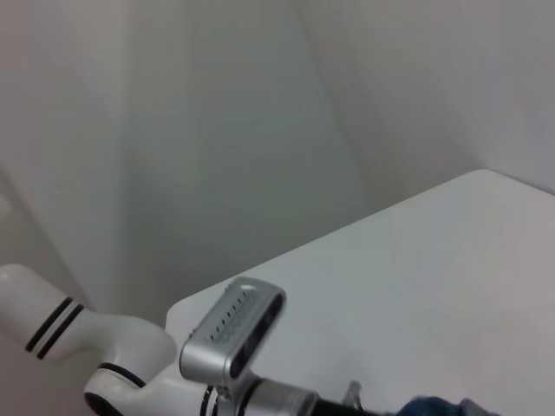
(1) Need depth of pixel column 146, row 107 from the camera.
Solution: approximately 1568mm
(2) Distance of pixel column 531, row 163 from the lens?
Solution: approximately 708mm
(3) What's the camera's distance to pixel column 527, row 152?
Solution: approximately 706mm
